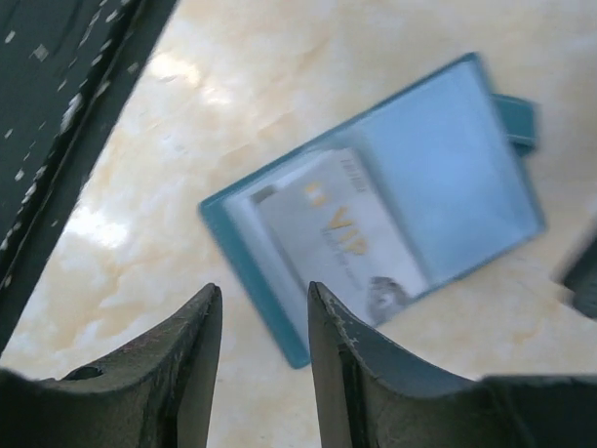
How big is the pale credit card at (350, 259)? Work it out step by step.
Real size ≈ 8.6 cm
Endpoints: (302, 174), (384, 320)
Size in pixels = sqrt((384 - 302)^2 + (320 - 174)^2) = 167 px
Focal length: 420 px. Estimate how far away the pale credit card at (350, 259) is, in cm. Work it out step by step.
Distance from the camera = focal length * real size / size in pixels = 420 * 8.6 / 167 = 21.6 cm
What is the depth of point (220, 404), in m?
0.231
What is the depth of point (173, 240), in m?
0.213
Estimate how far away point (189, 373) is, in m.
0.091
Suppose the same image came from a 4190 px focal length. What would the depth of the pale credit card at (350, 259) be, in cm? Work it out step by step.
Distance from the camera = focal length * real size / size in pixels = 4190 * 8.6 / 167 = 215.8 cm
